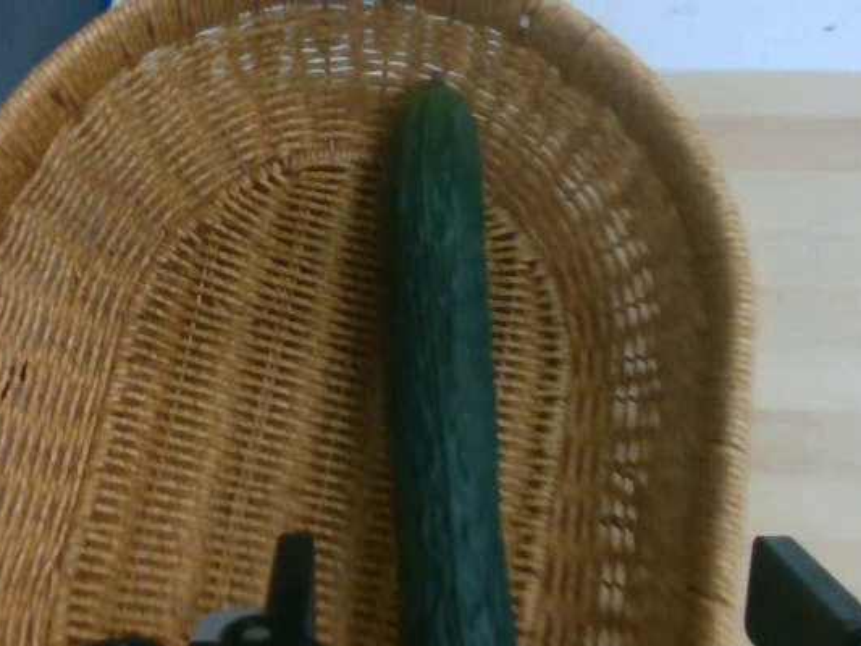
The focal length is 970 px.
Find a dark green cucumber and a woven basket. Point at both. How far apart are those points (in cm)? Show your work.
Dark green cucumber: pixel (454, 593), depth ≈ 30.1 cm
Woven basket: pixel (134, 388), depth ≈ 36.9 cm
Difference across the image ≈ 13.1 cm
Depth difference = 36.9 − 30.1 = 6.8 cm
Distance = √(difference across the image² + depth difference²) = √(13.1² + 6.8²) = 14.8 cm
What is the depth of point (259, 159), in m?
0.386
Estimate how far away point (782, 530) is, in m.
0.349
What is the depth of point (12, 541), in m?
0.346
